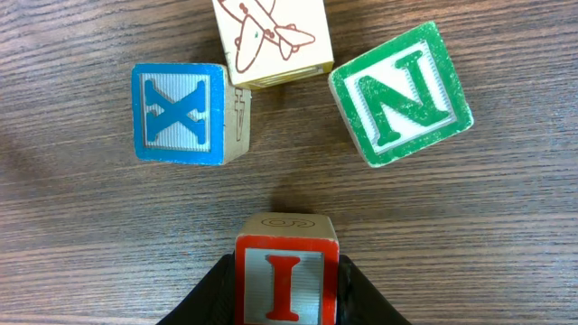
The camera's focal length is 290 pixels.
Hand frame: the cream cube at (270, 41)'s up/down offset from the tool axis? Tell me briefly.
Answer: Jog 68 mm up.
how much distance between gripper fingers and the red-faced letter cube at (285, 284)
Tell me briefly.
Answer: Close to 11 mm.
Could you work out how far sideways the hand must move to line up with the cream cube at (270, 41)? Tell me briefly.
Answer: Something like 4 mm to the left.
